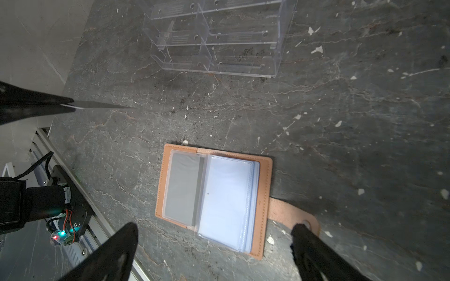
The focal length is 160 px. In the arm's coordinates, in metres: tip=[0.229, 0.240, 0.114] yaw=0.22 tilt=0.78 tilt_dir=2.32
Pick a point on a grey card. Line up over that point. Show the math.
Grey card: pixel (186, 163)
Going straight down, the gripper lands at: (251, 202)
Error right in the image ≈ -0.091 m
Error up in the image ≈ 0.044 m
Image right, in the arm's axes = (cos(yaw), sin(yaw)) = (cos(0.22), sin(0.22)) = (0.976, 0.218)
Image up, in the arm's axes = (-sin(yaw), cos(yaw)) = (-0.218, 0.976)
Move = error right · image right + error up · image up = -0.091 · (0.976, 0.218) + 0.044 · (-0.218, 0.976) = (-0.098, 0.023) m
Target = tip + move = (0.229, 0.240) + (-0.098, 0.023) = (0.131, 0.263) m
Distance to move = √((-0.098)² + 0.023²) = 0.101 m
Lined up to begin with (within 0.02 m)? 0.101 ≥ 0.02, so no
